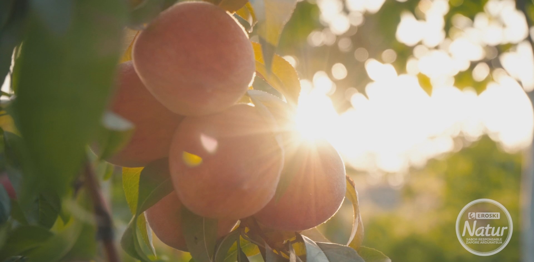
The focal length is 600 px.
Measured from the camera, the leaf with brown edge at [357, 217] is 17.6 in away.
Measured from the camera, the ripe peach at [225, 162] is 13.9 in away.
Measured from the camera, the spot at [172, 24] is 13.4 in away.
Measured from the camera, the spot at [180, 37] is 13.4 in away.
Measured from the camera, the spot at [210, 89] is 13.7 in away.
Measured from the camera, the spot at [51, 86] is 9.4 in away.
